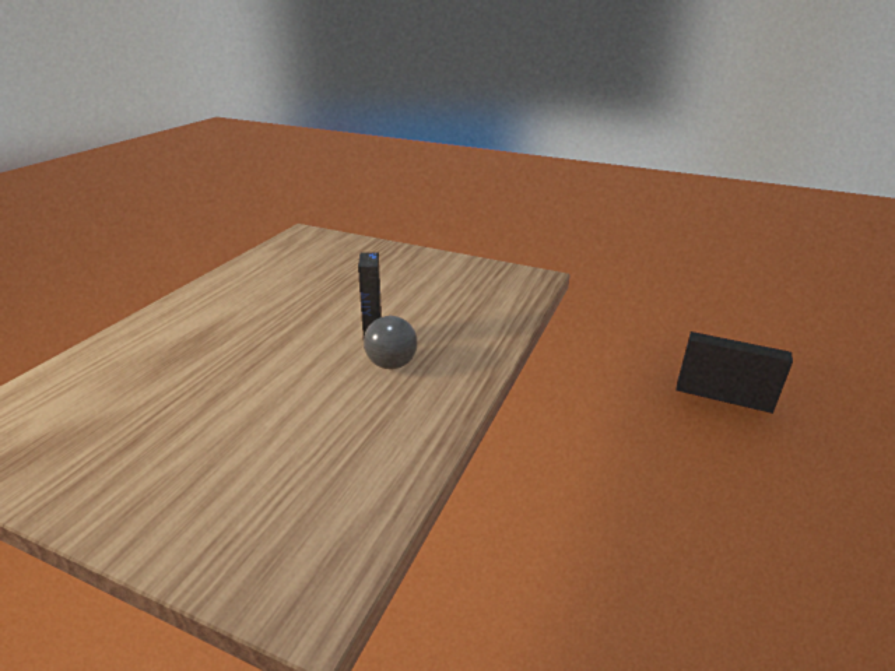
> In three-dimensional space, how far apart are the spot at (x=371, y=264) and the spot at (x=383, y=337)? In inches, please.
4 inches
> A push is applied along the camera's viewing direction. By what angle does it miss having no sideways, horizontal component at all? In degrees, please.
58°
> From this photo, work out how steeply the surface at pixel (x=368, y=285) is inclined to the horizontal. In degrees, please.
90°
